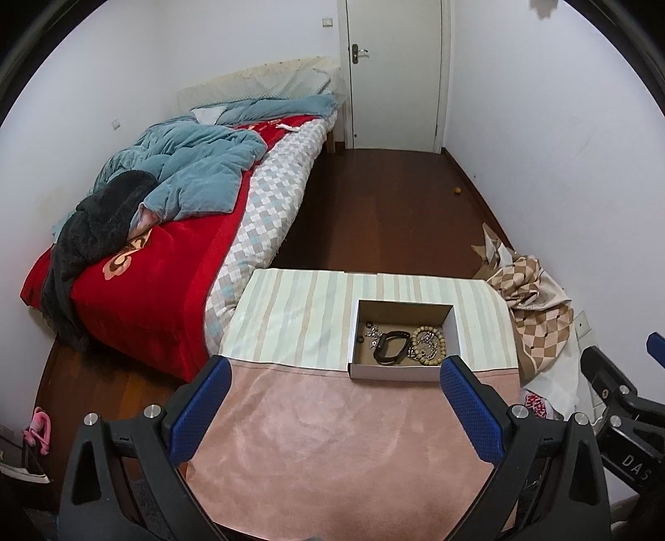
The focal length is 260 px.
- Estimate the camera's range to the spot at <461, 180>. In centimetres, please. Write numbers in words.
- one hundred seventy-six centimetres
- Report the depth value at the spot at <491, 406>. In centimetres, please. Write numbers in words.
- seven centimetres
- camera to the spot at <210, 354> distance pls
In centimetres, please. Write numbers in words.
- forty-nine centimetres
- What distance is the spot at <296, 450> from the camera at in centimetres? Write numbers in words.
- thirty-three centimetres
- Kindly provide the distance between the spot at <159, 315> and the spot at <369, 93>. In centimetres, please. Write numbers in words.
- two hundred twenty-four centimetres
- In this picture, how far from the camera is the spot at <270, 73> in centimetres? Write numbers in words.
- one hundred fifty-four centimetres
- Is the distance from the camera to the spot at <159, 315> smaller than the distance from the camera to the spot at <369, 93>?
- yes
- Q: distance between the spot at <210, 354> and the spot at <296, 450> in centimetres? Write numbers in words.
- twenty-nine centimetres
